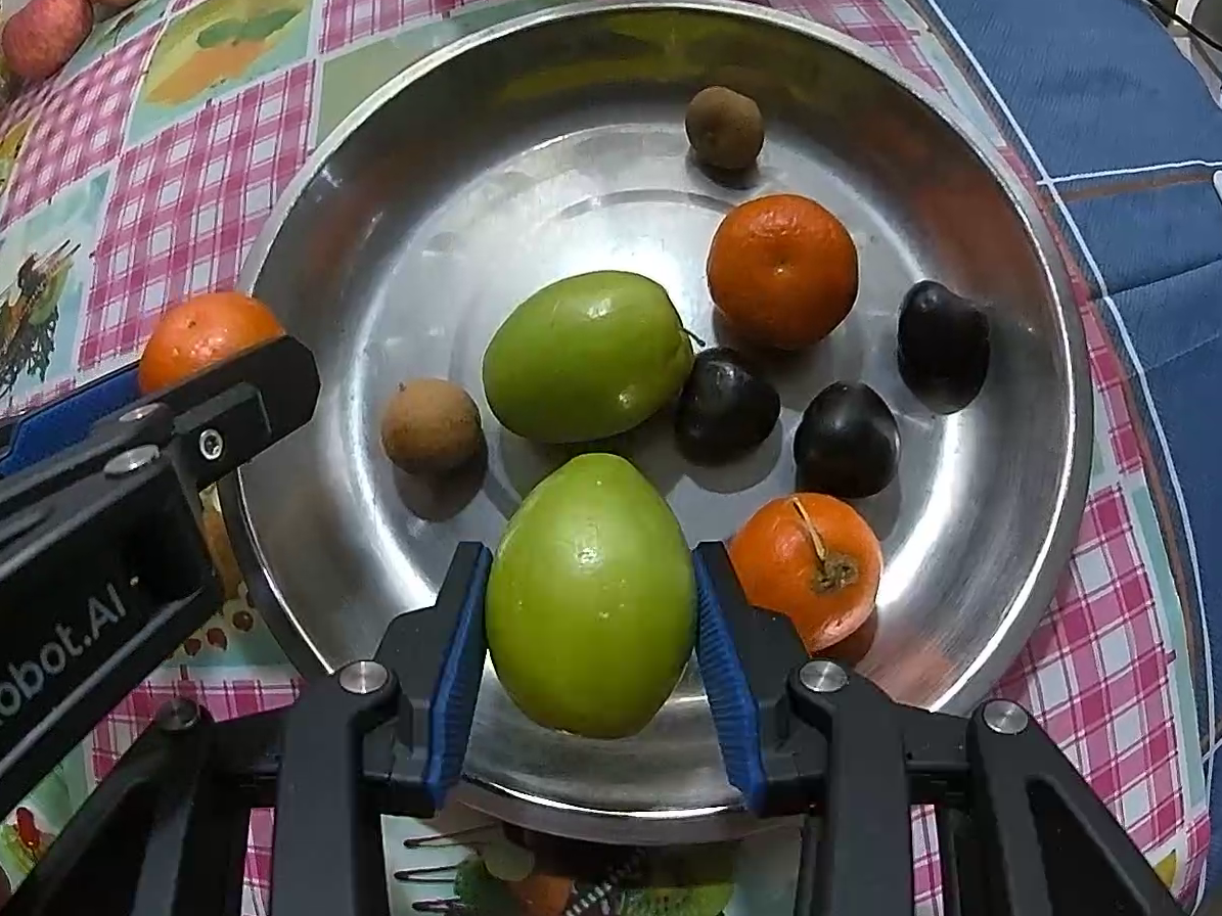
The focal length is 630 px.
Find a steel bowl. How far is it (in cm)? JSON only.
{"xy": [343, 188], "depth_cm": 17.6}
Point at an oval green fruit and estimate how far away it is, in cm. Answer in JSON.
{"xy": [588, 597], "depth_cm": 9.1}
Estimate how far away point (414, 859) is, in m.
0.13
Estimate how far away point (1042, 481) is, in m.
0.12
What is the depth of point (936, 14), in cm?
20.2
